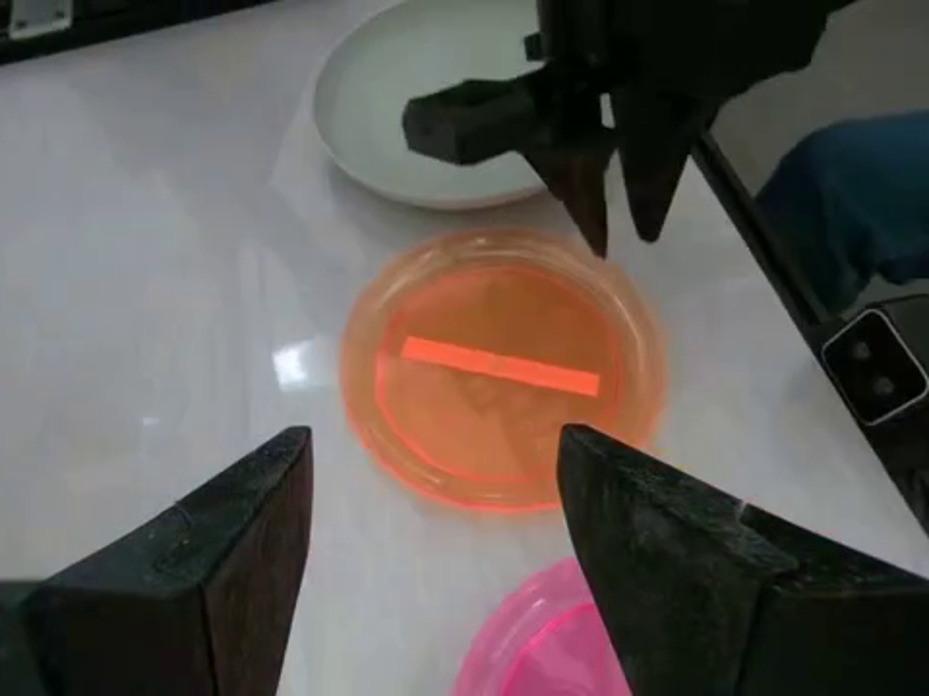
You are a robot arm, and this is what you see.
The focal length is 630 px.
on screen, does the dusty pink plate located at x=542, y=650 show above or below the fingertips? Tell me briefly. In the photo, the dusty pink plate located at x=542, y=650 is below the fingertips.
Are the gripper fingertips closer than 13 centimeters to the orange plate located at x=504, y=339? No.
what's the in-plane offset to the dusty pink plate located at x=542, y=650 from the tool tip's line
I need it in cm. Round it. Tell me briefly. 6 centimeters to the right and 15 centimeters down, roughly.
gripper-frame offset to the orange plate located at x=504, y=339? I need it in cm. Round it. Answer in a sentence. In the gripper frame, the offset from the fingertips to the orange plate located at x=504, y=339 is 5 centimeters to the right, 5 centimeters down and 22 centimeters forward.
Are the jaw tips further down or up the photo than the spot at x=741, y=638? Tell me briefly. In the photo, the jaw tips appear further up.
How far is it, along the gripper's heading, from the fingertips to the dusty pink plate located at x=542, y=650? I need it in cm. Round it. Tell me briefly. 11 centimeters ahead.
